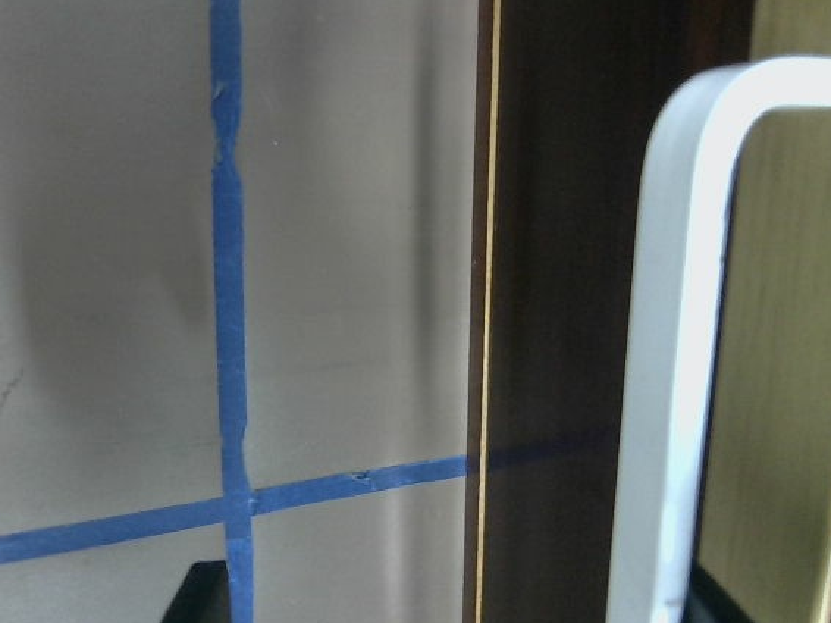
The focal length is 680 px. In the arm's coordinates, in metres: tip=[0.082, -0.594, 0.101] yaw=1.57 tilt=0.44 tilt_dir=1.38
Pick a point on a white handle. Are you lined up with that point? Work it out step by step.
White handle: at (684, 341)
Where the gripper would land: (294, 430)
Gap right in the image ≈ 0.038 m
Gap up in the image ≈ 0.058 m
Image right, in the arm's axes = (cos(yaw), sin(yaw)) = (cos(1.57), sin(1.57)) = (0.001, 1.000)
Image up, in the arm's axes = (-sin(yaw), cos(yaw)) = (-1.000, 0.001)
Move = gap right * image right + gap up * image up = 0.038 * (0.001, 1.000) + 0.058 * (-1.000, 0.001) = (-0.058, 0.038) m
New position = tip + move = (0.082, -0.594) + (-0.058, 0.038) = (0.024, -0.556) m
Distance to move = sqrt((-0.058)^2 + 0.038^2) = 0.069 m
Lined up (within 0.02 m)? 0.069 >= 0.02, so no
